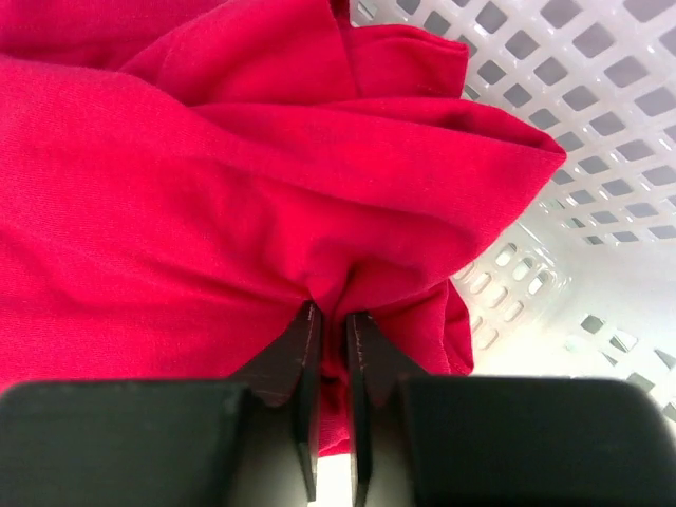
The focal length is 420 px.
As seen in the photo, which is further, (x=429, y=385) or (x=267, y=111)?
(x=267, y=111)

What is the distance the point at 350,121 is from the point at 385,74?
0.97 inches

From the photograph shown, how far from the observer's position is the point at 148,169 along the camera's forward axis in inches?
4.61

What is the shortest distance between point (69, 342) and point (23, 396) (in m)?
0.11

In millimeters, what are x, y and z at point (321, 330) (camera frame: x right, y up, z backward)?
(-4, -23, -120)

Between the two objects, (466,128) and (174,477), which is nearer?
(174,477)

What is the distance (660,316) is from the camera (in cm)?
13.5

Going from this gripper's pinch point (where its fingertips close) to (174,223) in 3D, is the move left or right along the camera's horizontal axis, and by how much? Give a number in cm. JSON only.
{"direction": "left", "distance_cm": 4.6}

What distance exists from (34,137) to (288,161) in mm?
73

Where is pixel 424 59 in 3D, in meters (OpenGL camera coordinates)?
(0.026, 0.056, -0.122)

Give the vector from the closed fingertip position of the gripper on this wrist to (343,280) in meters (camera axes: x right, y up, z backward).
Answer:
(0.003, 0.012, 0.028)

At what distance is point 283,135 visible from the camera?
0.11m

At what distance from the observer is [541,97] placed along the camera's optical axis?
4.61 inches

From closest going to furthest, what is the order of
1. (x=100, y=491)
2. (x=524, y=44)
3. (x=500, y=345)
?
1. (x=100, y=491)
2. (x=524, y=44)
3. (x=500, y=345)

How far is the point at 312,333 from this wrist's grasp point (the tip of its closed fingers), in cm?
4.0

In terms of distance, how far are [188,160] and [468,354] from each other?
0.11 m

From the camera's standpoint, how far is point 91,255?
0.402 feet

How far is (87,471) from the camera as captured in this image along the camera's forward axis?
1.16 inches

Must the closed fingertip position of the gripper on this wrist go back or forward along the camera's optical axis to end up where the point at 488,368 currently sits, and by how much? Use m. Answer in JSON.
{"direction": "forward", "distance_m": 0.029}

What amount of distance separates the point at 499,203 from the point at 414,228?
0.92 inches

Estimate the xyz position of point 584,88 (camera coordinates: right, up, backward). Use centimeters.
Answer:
(6.4, 4.2, -10.6)

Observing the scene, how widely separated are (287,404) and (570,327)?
144 millimetres

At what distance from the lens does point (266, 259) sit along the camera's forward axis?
0.12 metres

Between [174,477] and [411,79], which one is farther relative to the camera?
[411,79]

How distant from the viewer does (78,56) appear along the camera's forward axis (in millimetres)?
130

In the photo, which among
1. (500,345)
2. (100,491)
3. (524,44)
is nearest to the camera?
(100,491)

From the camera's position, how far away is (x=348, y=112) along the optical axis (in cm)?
11.1
